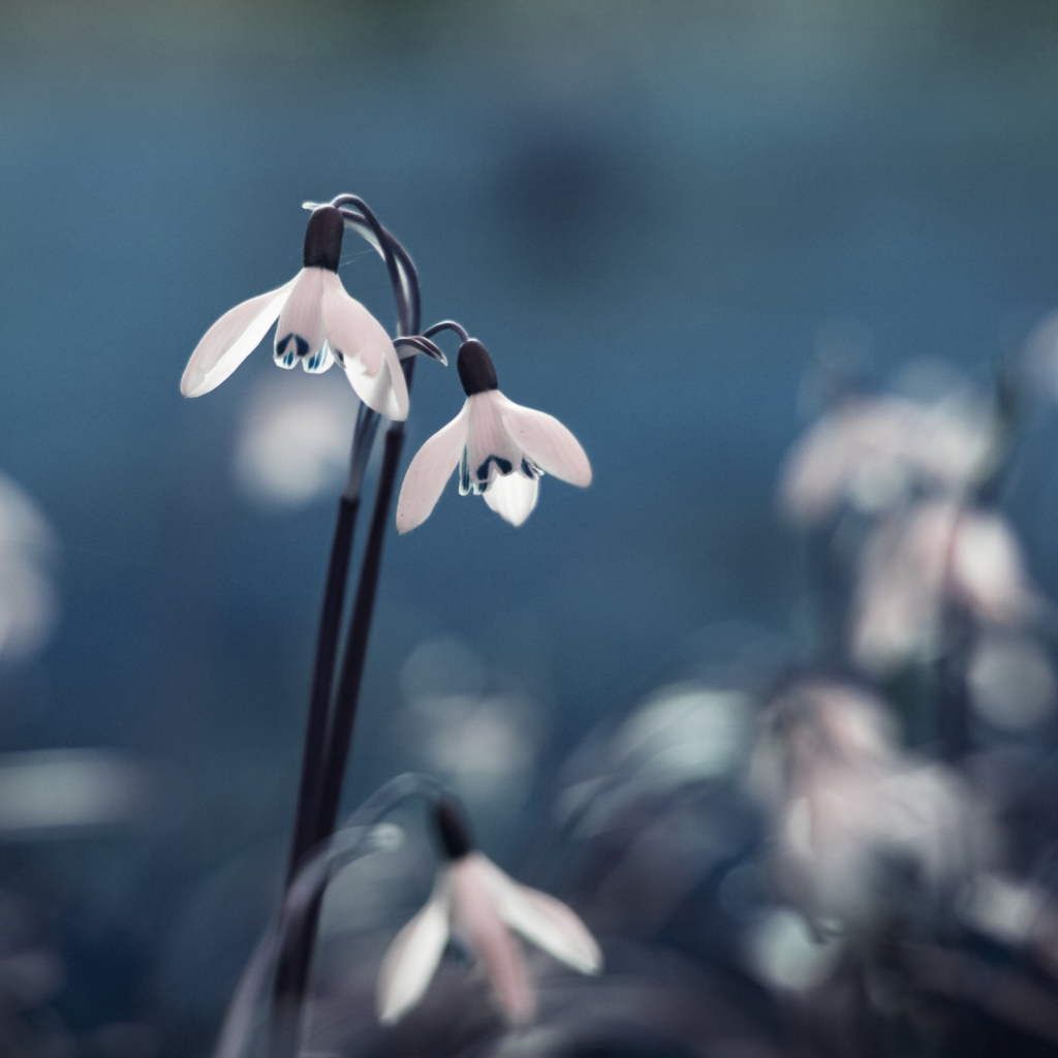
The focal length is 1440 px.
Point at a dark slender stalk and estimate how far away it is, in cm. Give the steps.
Location: (360, 626)
Edge pixels: (283, 1052), (398, 246)
Size in pixels = sqrt((398 - 283)^2 + (1052 - 246)^2) = 814 px
True size ≈ 10.6 cm
Depth = focal length * true size / size in pixels = 1440 * 10.6 / 814 = 18.8 cm
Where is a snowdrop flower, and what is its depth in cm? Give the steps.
Location: (307, 328)
Edge pixels: (212, 325), (385, 333)
Size in pixels = sqrt((385 - 212)^2 + (333 - 325)^2) = 173 px
True size ≈ 2.1 cm
Depth = focal length * true size / size in pixels = 1440 * 2.1 / 173 = 17.5 cm
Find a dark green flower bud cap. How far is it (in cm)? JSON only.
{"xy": [323, 238], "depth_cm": 17.3}
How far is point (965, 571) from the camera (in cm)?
26.1
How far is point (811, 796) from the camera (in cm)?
25.0
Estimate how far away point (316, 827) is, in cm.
19.5
